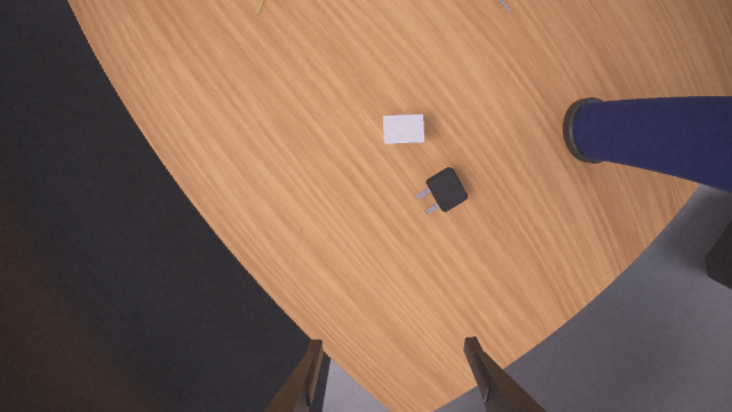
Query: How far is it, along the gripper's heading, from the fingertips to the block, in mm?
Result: ~246 millimeters.
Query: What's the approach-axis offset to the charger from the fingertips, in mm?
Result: ~255 millimeters.
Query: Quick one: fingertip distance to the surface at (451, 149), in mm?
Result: ~301 millimeters.
